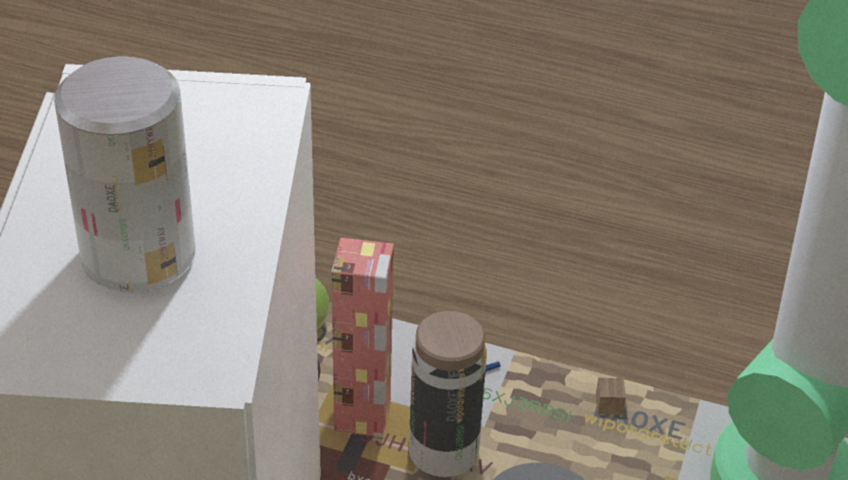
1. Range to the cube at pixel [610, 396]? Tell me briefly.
Depth: 4.4 feet.
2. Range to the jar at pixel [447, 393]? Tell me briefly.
Depth: 4.0 feet.
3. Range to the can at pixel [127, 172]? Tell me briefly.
Depth: 2.7 feet.
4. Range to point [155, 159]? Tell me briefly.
Depth: 2.7 feet.
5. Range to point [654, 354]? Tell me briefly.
Depth: 7.4 feet.
